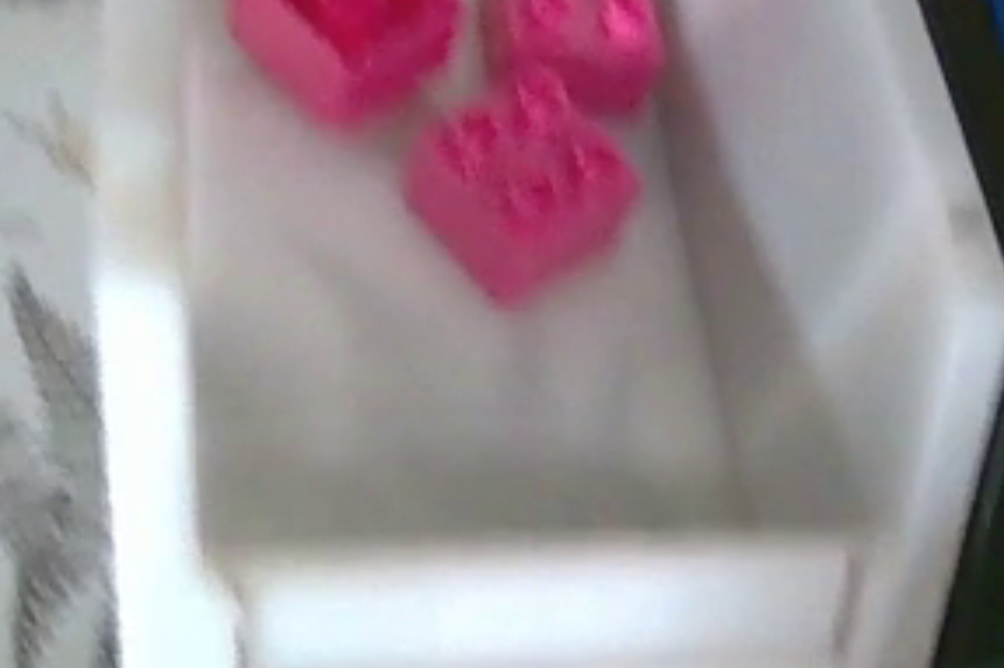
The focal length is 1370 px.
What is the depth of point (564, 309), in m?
0.263
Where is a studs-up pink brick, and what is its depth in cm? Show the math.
Pixel: (512, 180)
Endpoints: (459, 112), (586, 261)
Apparent span = √((586 - 459)² + (261 - 112)²) = 196 px
Actual span ≈ 3.6 cm
Distance = focal length × actual span / apparent span = 1370 × 3.6 / 196 = 25.2 cm
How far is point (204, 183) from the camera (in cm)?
25.2
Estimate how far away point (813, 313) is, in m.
0.227
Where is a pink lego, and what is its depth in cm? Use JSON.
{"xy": [344, 12], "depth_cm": 25.2}
